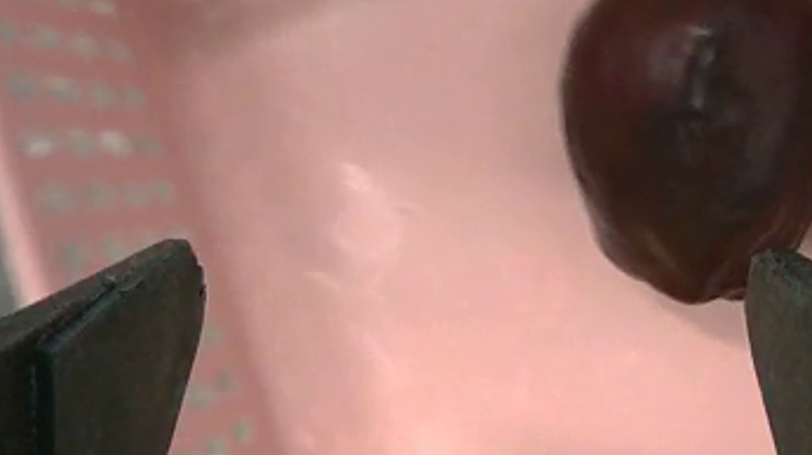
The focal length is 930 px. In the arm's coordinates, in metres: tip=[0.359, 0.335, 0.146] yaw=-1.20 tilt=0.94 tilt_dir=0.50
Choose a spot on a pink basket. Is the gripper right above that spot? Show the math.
Pink basket: at (268, 41)
Where the gripper would land: (574, 230)
Offset right in the picture ≈ -0.095 m
Offset up in the picture ≈ 0.059 m
Picture right, in the arm's axes = (cos(yaw), sin(yaw)) = (cos(-1.20), sin(-1.20)) = (0.362, -0.932)
Picture up, in the arm's axes = (-sin(yaw), cos(yaw)) = (0.932, 0.362)
Move = offset right · picture right + offset up · picture up = -0.095 · (0.362, -0.932) + 0.059 · (0.932, 0.362) = (0.021, 0.110) m
New position = tip + move = (0.359, 0.335) + (0.021, 0.110) = (0.380, 0.445) m
Distance to move = √(0.021² + 0.110²) = 0.112 m
Lined up (within 0.02 m)? 0.112 ≥ 0.02, so no
